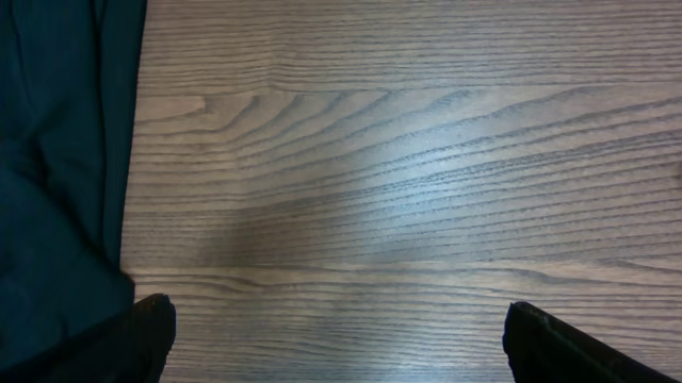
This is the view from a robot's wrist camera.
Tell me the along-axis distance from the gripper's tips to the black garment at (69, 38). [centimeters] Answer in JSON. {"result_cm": 19.0}
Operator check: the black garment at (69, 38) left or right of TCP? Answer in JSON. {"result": "left"}
